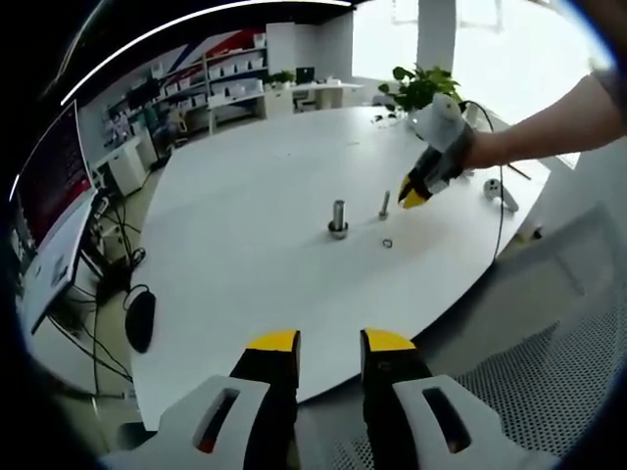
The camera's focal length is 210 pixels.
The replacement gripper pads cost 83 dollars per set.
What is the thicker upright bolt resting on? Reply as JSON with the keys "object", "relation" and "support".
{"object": "thicker upright bolt", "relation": "on", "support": "white table"}
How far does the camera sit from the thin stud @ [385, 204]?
It's 38.5 cm away.
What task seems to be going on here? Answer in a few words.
Handling bolts and rings with grippers
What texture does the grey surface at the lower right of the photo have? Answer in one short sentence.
It has a mesh texture with many tiny holes.
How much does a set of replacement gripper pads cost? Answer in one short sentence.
A set of replacement gripper pads costs 83 dollars.
